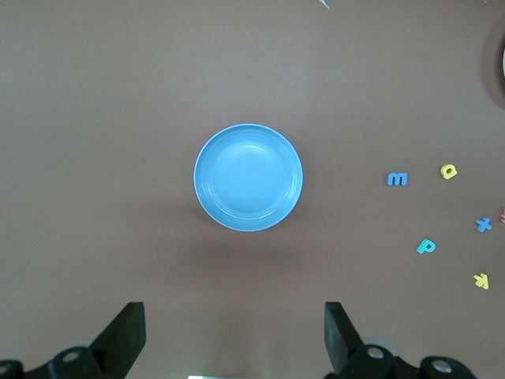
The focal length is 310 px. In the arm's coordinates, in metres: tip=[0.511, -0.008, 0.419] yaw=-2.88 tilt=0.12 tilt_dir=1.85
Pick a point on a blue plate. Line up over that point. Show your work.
Blue plate: at (248, 167)
Spot straight below the gripper: (248, 179)
Error right in the image ≈ -0.002 m
Error up in the image ≈ 0.021 m
Image right, in the arm's axes = (cos(yaw), sin(yaw)) = (cos(-2.88), sin(-2.88)) = (-0.966, -0.259)
Image up, in the arm's axes = (-sin(yaw), cos(yaw)) = (0.259, -0.966)
Move = error right * image right + error up * image up = -0.002 * (-0.966, -0.259) + 0.021 * (0.259, -0.966) = (0.007, -0.020) m
Goal = tip + move = (0.511, -0.008) + (0.007, -0.020) = (0.518, -0.028) m
Distance to move = sqrt(0.007^2 + (-0.020)^2) = 0.021 m
Lined up before moving (within 0.02 m)? 0.021 >= 0.02, so no
